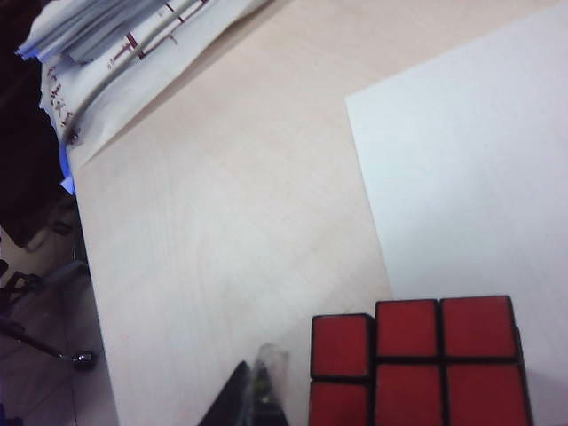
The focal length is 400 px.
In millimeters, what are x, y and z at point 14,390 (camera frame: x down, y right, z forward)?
(641, -982, 1438)

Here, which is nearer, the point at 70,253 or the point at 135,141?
the point at 135,141

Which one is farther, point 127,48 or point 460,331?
point 127,48

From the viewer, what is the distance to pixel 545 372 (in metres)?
0.147

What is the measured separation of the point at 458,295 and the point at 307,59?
0.758 feet

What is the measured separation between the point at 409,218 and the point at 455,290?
44mm

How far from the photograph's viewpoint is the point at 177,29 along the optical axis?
42.5 cm

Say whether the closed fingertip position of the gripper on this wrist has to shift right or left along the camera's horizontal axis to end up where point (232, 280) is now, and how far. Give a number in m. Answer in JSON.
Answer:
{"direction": "left", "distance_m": 0.025}

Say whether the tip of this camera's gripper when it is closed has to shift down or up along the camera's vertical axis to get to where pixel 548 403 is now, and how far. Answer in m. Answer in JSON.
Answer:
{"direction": "down", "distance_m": 0.030}

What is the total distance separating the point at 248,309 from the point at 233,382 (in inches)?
5.48

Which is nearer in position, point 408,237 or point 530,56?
point 408,237

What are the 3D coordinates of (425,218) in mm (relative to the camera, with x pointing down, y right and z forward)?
(4, 68, 202)

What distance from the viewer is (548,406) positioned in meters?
0.141

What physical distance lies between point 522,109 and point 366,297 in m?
0.127

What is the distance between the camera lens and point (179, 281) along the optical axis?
0.856 feet

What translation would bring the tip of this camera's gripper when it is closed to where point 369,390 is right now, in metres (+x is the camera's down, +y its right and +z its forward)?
(0.013, 0.032, 0.018)

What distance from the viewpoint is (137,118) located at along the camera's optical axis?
411 mm

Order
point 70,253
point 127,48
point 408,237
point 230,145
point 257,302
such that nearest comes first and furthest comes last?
point 408,237
point 257,302
point 230,145
point 127,48
point 70,253

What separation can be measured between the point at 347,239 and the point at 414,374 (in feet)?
0.366

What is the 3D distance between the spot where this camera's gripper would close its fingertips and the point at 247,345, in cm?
12.1

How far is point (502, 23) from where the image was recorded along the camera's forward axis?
0.815ft

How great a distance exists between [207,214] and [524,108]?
0.663 ft

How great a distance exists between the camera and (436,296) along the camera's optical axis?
0.179m

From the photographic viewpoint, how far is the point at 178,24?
42.7 cm

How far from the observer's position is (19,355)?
1.526 meters

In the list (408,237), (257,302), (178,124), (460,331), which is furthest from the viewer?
(178,124)

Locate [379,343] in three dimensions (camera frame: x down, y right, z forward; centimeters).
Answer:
(3.9, 2.7, 12.0)
